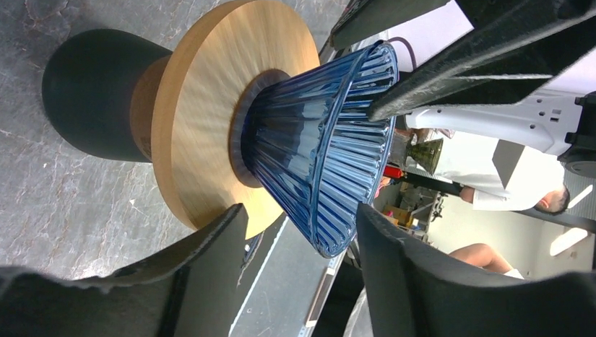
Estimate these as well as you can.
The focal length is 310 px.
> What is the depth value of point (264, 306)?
54.3 cm.
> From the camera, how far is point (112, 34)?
20.8 cm.
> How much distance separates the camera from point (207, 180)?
13.0 cm.
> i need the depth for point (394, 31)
72.4 cm.
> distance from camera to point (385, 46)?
12.4 cm.
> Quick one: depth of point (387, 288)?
9.2 cm.
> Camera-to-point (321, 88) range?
10.7 cm.
